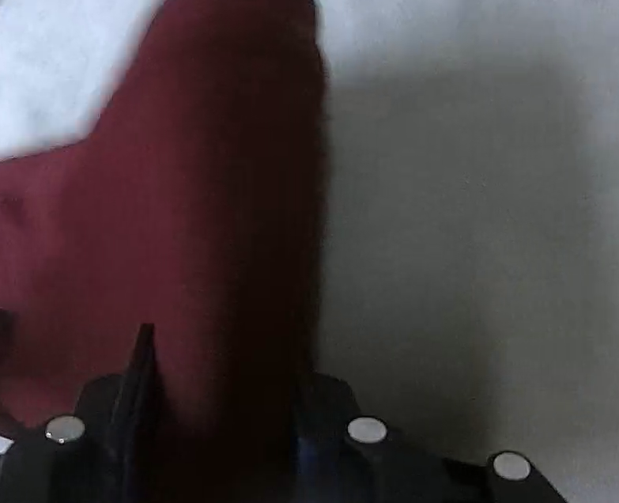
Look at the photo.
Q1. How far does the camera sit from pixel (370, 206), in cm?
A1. Roughly 18.3 cm from the viewpoint.

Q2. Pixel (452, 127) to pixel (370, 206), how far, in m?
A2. Approximately 0.043 m.

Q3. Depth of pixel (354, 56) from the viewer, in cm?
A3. I'd say 20.3 cm.

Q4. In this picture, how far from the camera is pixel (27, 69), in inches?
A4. That's 17.4 in.

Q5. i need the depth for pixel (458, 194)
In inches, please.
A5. Its depth is about 6.5 in.

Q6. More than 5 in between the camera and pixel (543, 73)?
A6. Yes

